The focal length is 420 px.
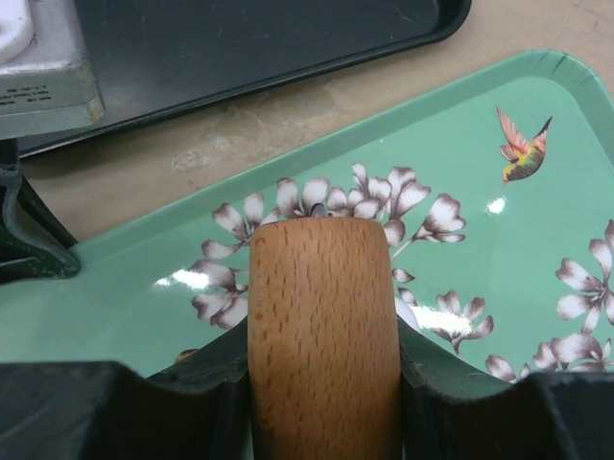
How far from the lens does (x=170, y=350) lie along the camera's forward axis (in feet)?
0.83

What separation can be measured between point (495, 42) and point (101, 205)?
29.1cm

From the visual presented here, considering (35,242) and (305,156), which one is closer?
(35,242)

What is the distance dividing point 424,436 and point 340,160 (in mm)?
223

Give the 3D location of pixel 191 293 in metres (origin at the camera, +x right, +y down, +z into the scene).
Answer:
(-0.070, 0.039, 0.258)

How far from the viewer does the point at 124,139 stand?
277mm

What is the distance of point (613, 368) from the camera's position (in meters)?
0.25

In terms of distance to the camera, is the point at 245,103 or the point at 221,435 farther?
the point at 245,103

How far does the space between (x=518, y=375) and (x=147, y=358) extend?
22.9 centimetres

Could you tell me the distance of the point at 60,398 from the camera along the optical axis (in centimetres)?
3.4

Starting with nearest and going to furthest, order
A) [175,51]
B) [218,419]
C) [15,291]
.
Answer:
[218,419], [15,291], [175,51]

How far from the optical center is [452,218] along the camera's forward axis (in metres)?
0.27

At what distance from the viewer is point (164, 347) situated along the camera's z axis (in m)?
0.25

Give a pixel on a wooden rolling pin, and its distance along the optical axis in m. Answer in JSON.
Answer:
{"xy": [320, 326], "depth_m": 0.081}

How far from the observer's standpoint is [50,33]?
4.42 inches

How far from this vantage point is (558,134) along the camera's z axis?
0.913ft

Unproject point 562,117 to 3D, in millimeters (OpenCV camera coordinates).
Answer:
(179, -79, 280)

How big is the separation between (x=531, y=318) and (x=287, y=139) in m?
0.20
